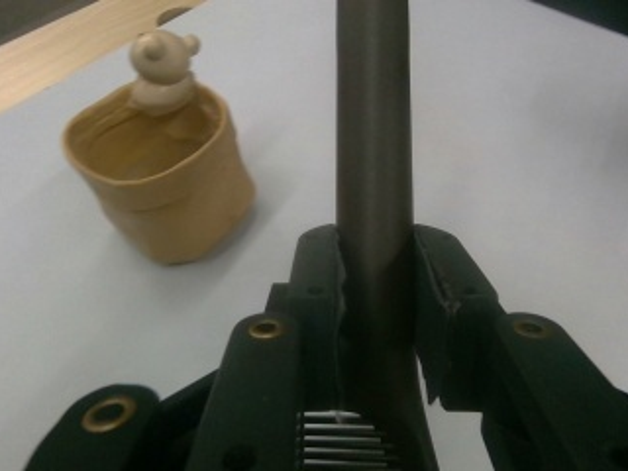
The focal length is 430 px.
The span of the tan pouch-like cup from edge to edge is seven centimetres.
